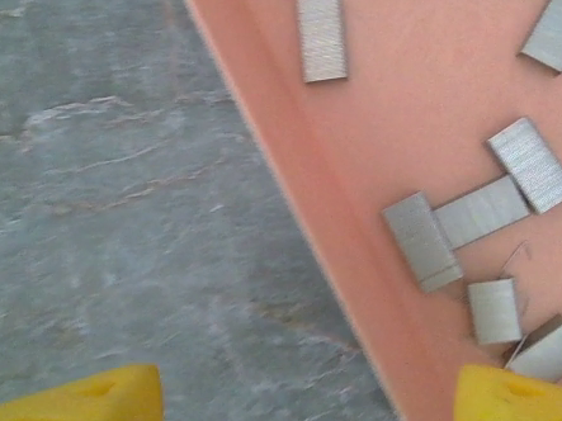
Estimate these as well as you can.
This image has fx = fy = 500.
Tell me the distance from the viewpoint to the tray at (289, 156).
118 mm

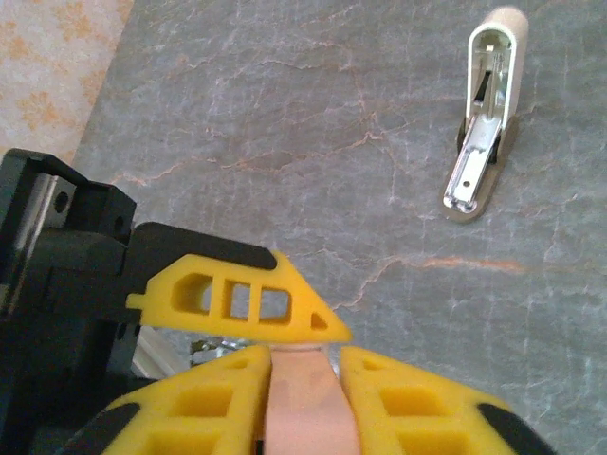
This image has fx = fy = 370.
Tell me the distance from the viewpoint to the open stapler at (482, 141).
210 mm

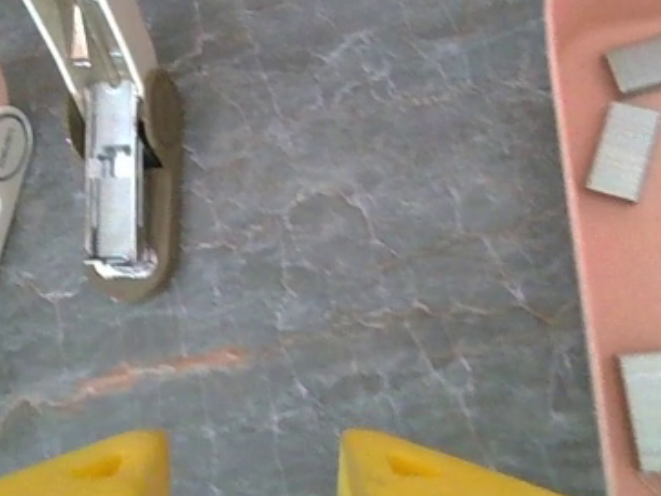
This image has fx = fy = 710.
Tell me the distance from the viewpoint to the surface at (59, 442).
206 mm

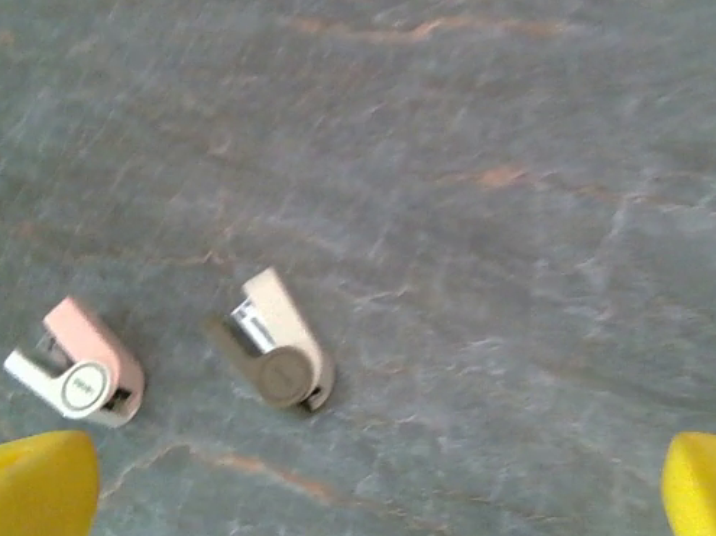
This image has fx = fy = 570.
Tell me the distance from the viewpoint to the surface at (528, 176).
276 mm

